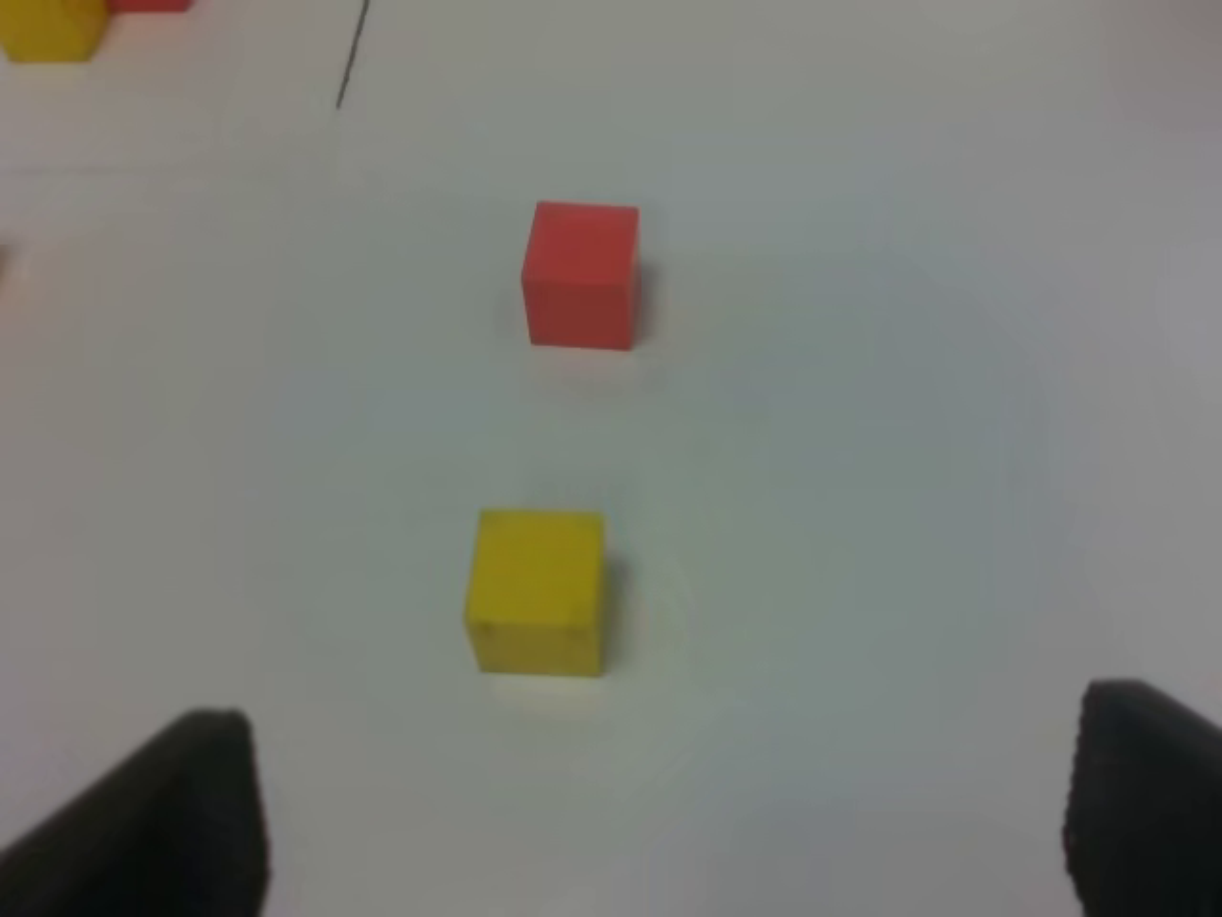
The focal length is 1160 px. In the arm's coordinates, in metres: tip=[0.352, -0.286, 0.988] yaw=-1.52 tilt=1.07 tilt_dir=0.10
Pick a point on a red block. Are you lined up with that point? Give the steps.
Red block: pixel (579, 272)
Going straight down, the gripper lands: below the picture
Offset right in the picture: about -0.022 m
Offset up in the picture: about 0.277 m
Picture right, in the arm's axes = (cos(yaw), sin(yaw)) = (cos(-1.52), sin(-1.52)) = (0.051, -0.999)
Picture up, in the arm's axes = (-sin(yaw), cos(yaw)) = (0.999, 0.051)
Move = offset right * picture right + offset up * picture up = -0.022 * (0.051, -0.999) + 0.277 * (0.999, 0.051) = (0.276, 0.036) m
Target = tip + move = (0.352, -0.286) + (0.276, 0.036) = (0.628, -0.250) m
Distance to move = sqrt(0.276^2 + 0.036^2) = 0.278 m
Lined up (within 0.02 m)? 0.278 >= 0.02, so no
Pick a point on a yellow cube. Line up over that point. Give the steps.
Yellow cube: pixel (537, 568)
Going straight down, the gripper lands: below the picture
Offset right in the picture: about -0.035 m
Offset up in the picture: about 0.151 m
Picture right, in the arm's axes = (cos(yaw), sin(yaw)) = (cos(-1.52), sin(-1.52)) = (0.051, -0.999)
Picture up, in the arm's axes = (-sin(yaw), cos(yaw)) = (0.999, 0.051)
Move = offset right * picture right + offset up * picture up = -0.035 * (0.051, -0.999) + 0.151 * (0.999, 0.051) = (0.149, 0.043) m
Target = tip + move = (0.352, -0.286) + (0.149, 0.043) = (0.501, -0.243) m
Distance to move = sqrt(0.149^2 + 0.043^2) = 0.155 m
Lined up to begin with (within 0.02 m)? 0.155 >= 0.02, so no
